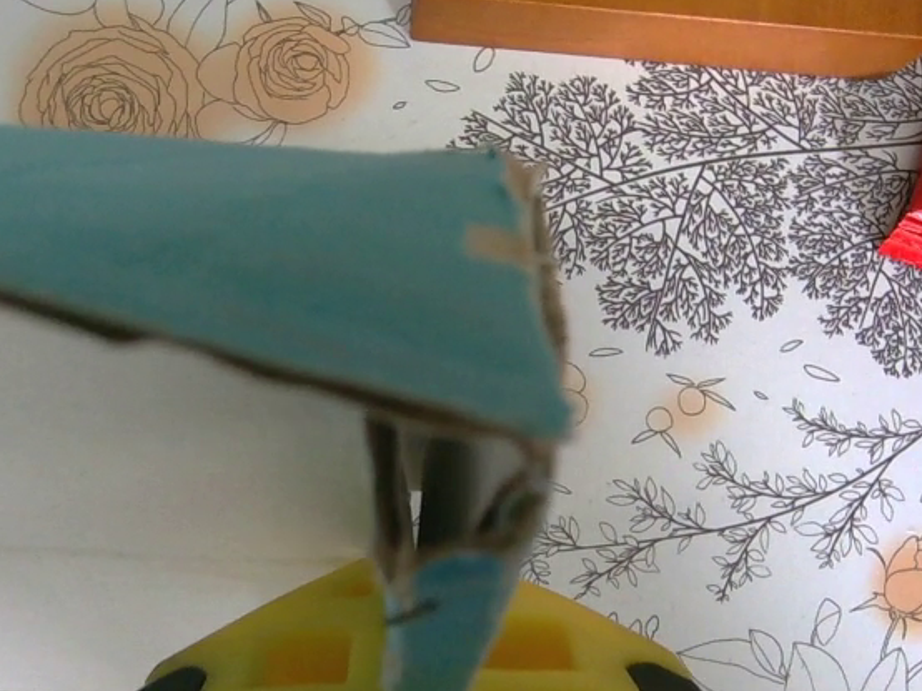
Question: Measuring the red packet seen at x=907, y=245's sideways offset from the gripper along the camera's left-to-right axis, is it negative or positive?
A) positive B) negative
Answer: A)

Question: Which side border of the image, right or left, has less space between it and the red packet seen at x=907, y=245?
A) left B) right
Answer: B)

